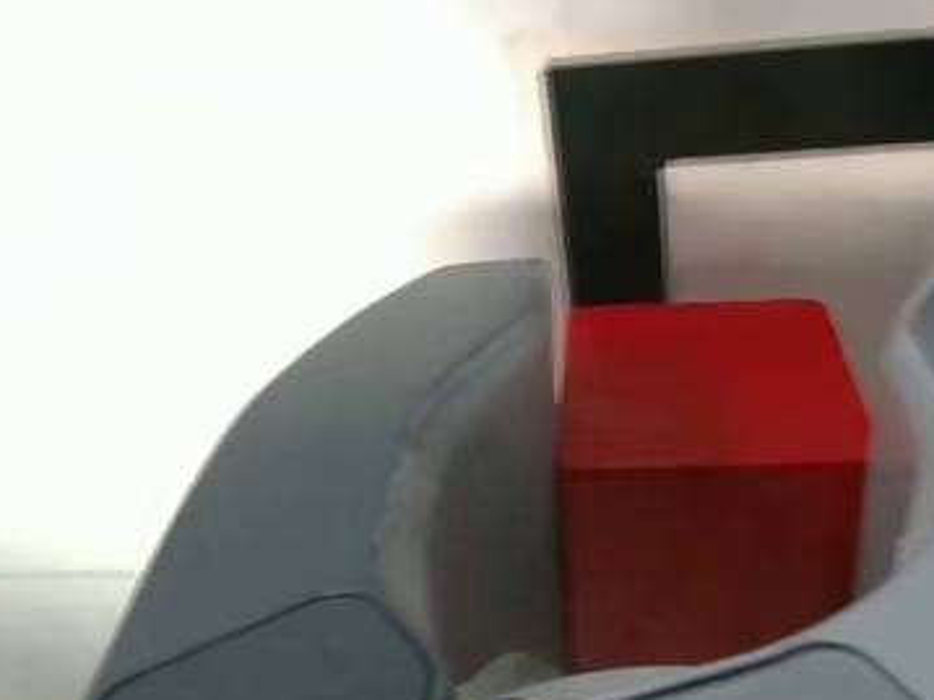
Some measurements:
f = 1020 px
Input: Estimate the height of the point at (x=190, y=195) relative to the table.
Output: 0.0 inches.
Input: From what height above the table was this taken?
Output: 6.3 inches.
